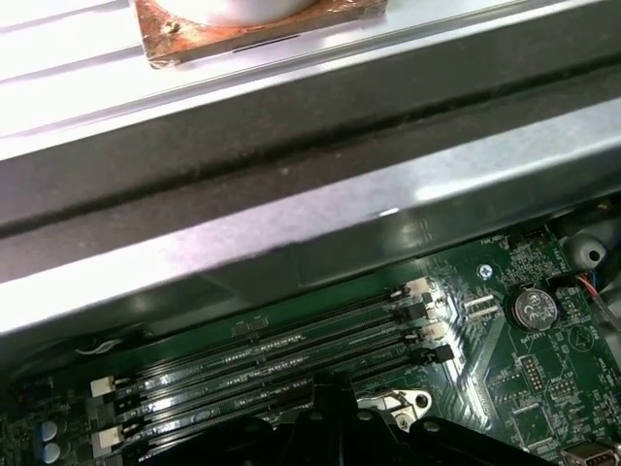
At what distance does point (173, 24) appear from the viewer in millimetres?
238

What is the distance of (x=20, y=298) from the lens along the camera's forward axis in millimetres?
40

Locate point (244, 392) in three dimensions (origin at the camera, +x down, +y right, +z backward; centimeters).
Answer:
(7.1, -3.1, -17.5)

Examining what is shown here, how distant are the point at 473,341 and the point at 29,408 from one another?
0.685 feet

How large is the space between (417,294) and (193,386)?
0.365ft

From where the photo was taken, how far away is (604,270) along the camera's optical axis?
0.673ft

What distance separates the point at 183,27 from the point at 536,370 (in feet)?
0.904

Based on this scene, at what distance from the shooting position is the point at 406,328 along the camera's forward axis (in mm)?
181

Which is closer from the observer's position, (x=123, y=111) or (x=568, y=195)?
(x=568, y=195)

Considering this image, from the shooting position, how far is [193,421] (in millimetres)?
172

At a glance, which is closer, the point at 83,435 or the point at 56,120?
the point at 83,435

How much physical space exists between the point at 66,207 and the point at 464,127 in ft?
0.149

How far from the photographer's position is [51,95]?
236mm

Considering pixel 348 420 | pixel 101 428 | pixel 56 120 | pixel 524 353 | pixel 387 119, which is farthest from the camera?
pixel 56 120

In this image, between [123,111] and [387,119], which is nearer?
[387,119]

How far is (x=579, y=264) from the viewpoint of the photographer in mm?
206

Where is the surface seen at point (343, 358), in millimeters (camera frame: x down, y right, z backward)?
(57, 15, -179)

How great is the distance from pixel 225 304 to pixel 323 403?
0.255 feet

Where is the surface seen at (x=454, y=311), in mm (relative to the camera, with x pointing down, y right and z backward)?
(36, 70, -187)

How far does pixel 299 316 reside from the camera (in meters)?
0.184

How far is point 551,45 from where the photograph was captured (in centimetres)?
4.6

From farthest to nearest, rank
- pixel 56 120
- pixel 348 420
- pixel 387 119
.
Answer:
pixel 56 120 > pixel 348 420 > pixel 387 119

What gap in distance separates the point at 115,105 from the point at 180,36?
0.059 meters
